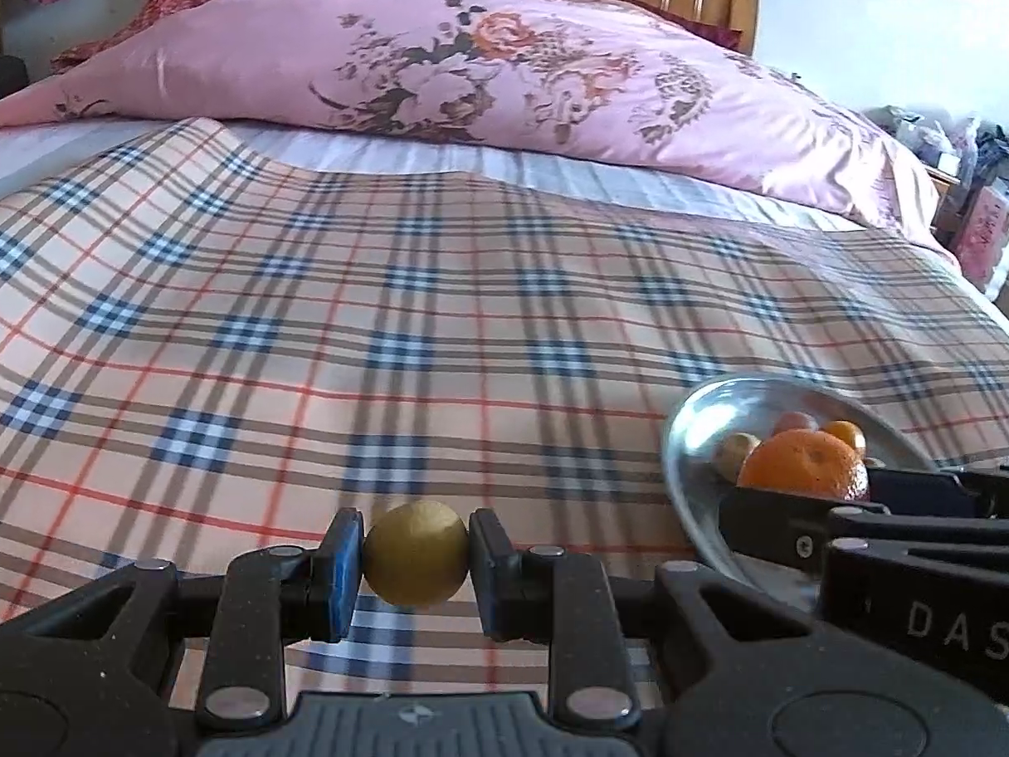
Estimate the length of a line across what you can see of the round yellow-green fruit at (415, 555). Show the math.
Actual size ≈ 2.4 cm
Edges: (415, 502), (415, 606)
Apparent size = 606 - 502 = 104 px
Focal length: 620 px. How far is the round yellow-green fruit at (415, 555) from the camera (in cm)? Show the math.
Depth = focal length · actual size / apparent size = 620 · 2.4 / 104 = 14.3 cm
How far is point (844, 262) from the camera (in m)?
0.579
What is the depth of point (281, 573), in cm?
9.7
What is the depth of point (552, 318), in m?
0.430
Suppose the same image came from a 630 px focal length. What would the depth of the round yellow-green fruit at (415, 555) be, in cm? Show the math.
Depth = focal length · actual size / apparent size = 630 · 2.4 / 104 = 14.5 cm
